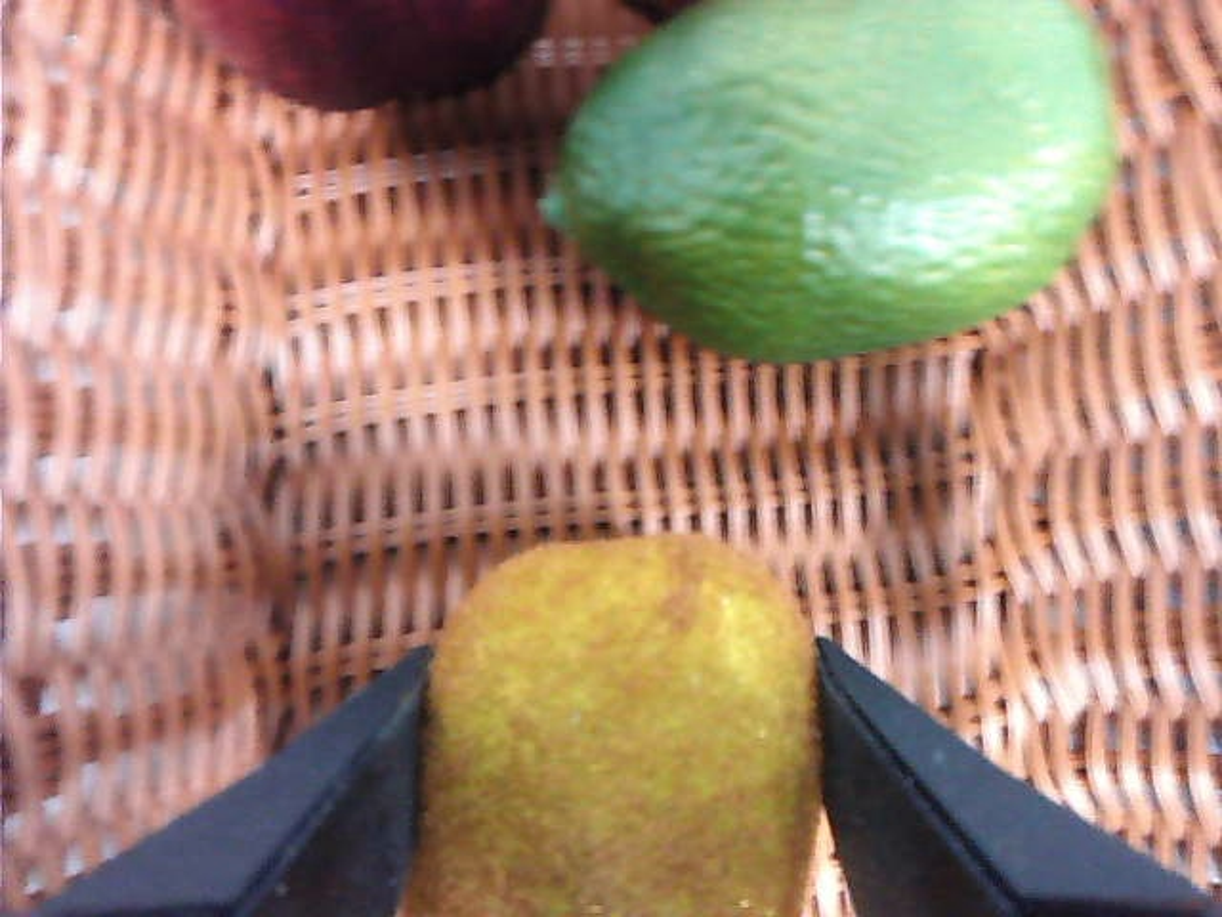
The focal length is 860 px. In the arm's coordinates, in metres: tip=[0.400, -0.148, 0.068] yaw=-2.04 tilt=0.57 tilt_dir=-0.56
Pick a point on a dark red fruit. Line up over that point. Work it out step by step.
Dark red fruit: pixel (361, 37)
Where the gripper would land: (632, 668)
Offset right in the image ≈ -0.040 m
Offset up in the image ≈ 0.090 m
Image right, in the arm's axes = (cos(yaw), sin(yaw)) = (cos(-2.04), sin(-2.04)) = (-0.452, -0.892)
Image up, in the arm's axes = (-sin(yaw), cos(yaw)) = (0.892, -0.452)
Move = offset right · image right + offset up · image up = -0.040 · (-0.452, -0.892) + 0.090 · (0.892, -0.452) = (0.098, -0.005) m
New position = tip + move = (0.400, -0.148) + (0.098, -0.005) = (0.498, -0.153) m
Distance to move = √(0.098² + (-0.005)²) = 0.098 m
Lined up already (within 0.02 m)? 0.098 ≥ 0.02, so no
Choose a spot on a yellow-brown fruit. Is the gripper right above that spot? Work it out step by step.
Yellow-brown fruit: pixel (621, 734)
Where the gripper would land: (632, 668)
Offset right in the image ≈ -0.003 m
Offset up in the image ≈ -0.007 m
Image right, in the arm's axes = (cos(yaw), sin(yaw)) = (cos(-2.04), sin(-2.04)) = (-0.452, -0.892)
Image up, in the arm's axes = (-sin(yaw), cos(yaw)) = (0.892, -0.452)
Move = offset right · image right + offset up · image up = -0.003 · (-0.452, -0.892) + (-0.007) · (0.892, -0.452) = (-0.005, 0.006) m
New position = tip + move = (0.400, -0.148) + (-0.005, 0.006) = (0.395, -0.142) m
Distance to move = √((-0.005)² + 0.006²) = 0.008 m
Lined up (within 0.02 m)? 0.008 < 0.02, so yes
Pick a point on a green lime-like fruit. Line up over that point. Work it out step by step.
Green lime-like fruit: pixel (841, 174)
Where the gripper would land: (632, 668)
Offset right in the image ≈ 0.027 m
Offset up in the image ≈ 0.064 m
Image right, in the arm's axes = (cos(yaw), sin(yaw)) = (cos(-2.04), sin(-2.04)) = (-0.452, -0.892)
Image up, in the arm's axes = (-sin(yaw), cos(yaw)) = (0.892, -0.452)
Move = offset right · image right + offset up · image up = 0.027 · (-0.452, -0.892) + 0.064 · (0.892, -0.452) = (0.045, -0.053) m
New position = tip + move = (0.400, -0.148) + (0.045, -0.053) = (0.445, -0.201) m
Distance to move = √(0.045² + (-0.053)²) = 0.070 m
Lined up already (within 0.02 m)? 0.070 ≥ 0.02, so no
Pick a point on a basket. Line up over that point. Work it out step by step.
Basket: pixel (230, 480)
Where the gripper would land: (632, 668)
Offset right in the image ≈ -0.066 m
Offset up in the image ≈ 0.030 m
Image right, in the arm's axes = (cos(yaw), sin(yaw)) = (cos(-2.04), sin(-2.04)) = (-0.452, -0.892)
Image up, in the arm's axes = (-sin(yaw), cos(yaw)) = (0.892, -0.452)
Move = offset right · image right + offset up · image up = -0.066 · (-0.452, -0.892) + 0.030 · (0.892, -0.452) = (0.057, 0.045) m
New position = tip + move = (0.400, -0.148) + (0.057, 0.045) = (0.457, -0.103) m
Distance to move = √(0.057² + 0.045²) = 0.073 m
Lined up already (within 0.02 m)? 0.073 ≥ 0.02, so no
